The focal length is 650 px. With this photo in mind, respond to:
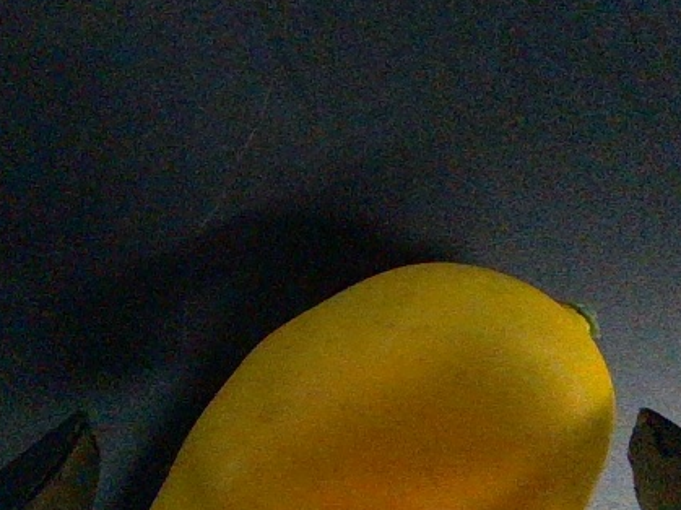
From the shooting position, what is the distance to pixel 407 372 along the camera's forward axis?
86mm

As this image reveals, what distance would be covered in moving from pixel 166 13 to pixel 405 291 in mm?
78

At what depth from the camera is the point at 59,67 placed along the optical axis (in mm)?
128

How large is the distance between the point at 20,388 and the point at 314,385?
7.3 centimetres

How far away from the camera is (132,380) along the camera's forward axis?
4.99 inches

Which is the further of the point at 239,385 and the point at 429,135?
the point at 429,135

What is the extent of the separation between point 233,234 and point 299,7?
0.048 m

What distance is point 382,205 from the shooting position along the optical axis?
0.131m

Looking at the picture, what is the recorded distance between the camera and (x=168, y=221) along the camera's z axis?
0.128m

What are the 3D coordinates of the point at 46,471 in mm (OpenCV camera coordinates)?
(-38, 28, 79)

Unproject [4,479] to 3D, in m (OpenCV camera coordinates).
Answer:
(-0.042, 0.028, 0.076)

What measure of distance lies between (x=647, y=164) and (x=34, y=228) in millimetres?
124

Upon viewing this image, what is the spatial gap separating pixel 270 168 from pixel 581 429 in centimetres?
7.5

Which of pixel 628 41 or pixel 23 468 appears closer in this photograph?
pixel 23 468

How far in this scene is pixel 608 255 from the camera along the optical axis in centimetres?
13.5

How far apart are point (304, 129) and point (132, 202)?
0.038 m

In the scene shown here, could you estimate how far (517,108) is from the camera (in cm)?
13.4

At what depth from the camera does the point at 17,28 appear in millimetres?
128

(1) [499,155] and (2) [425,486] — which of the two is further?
(1) [499,155]

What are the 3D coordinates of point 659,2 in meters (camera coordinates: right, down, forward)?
(0.064, -0.051, 0.138)

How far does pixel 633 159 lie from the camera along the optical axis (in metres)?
0.136
